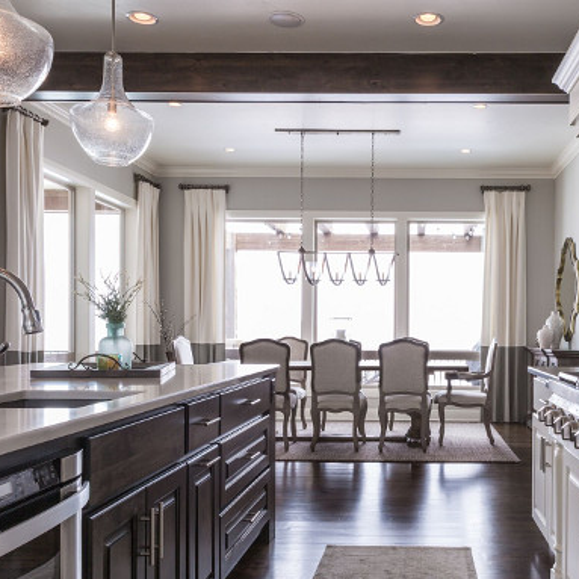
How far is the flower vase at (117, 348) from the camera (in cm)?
275.6
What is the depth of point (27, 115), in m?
4.816
